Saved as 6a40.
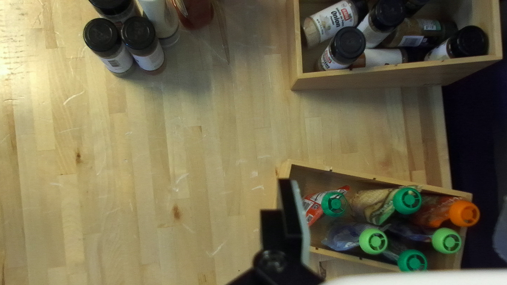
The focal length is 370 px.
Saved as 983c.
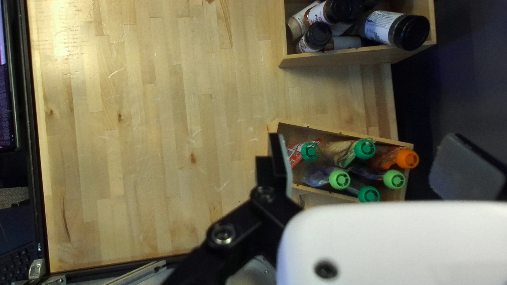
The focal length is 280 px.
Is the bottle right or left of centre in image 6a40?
Left.
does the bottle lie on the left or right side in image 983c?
Right.
